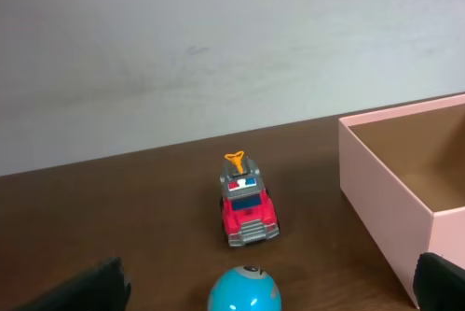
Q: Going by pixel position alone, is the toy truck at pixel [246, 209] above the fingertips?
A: yes
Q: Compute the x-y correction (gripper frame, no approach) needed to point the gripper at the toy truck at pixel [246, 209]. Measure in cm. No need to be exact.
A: left 3 cm and down 12 cm
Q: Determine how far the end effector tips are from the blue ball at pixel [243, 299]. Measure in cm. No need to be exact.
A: 15 cm
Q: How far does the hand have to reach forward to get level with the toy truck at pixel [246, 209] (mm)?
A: 209 mm
